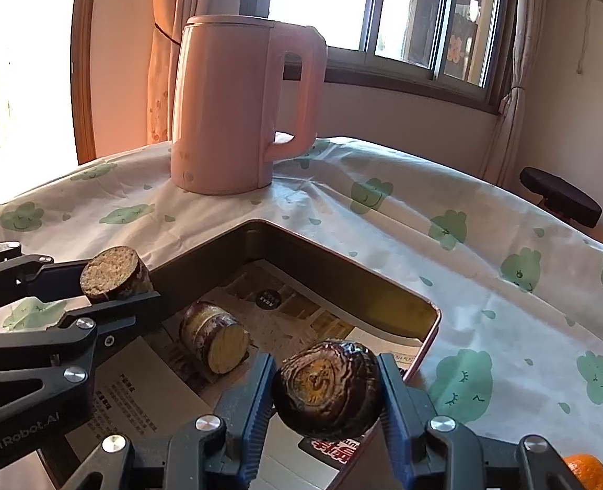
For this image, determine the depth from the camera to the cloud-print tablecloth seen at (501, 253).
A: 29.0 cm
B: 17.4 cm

A

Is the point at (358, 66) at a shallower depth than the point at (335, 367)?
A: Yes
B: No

B

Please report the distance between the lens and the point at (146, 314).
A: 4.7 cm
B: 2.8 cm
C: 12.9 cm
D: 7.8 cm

C

